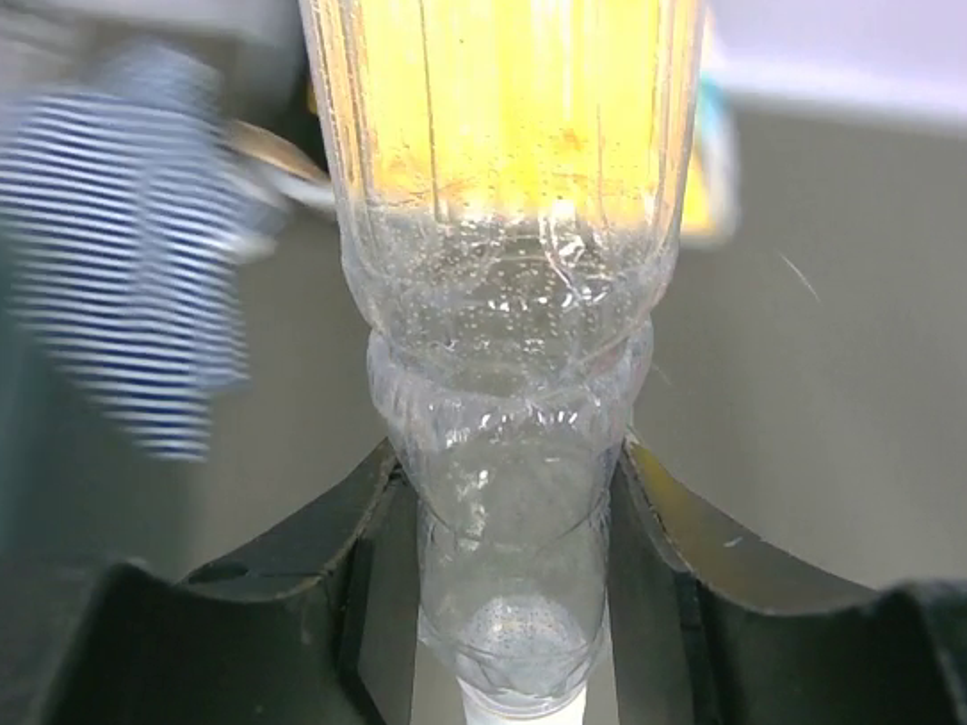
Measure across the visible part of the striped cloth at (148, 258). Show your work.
Actual size ≈ 17.6 cm
Edges: (17, 309), (238, 225)
Apparent size = √((238 - 17)² + (309 - 225)²) = 236 px
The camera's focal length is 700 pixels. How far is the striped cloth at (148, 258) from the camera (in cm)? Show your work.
Distance = focal length · actual size / apparent size = 700 · 17.6 / 236 = 52.2 cm
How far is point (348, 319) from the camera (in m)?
0.576
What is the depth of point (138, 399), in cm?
51.9
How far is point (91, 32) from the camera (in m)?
0.638
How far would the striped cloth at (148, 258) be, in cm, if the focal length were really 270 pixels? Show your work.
Distance = focal length · actual size / apparent size = 270 · 17.6 / 236 = 20.1 cm
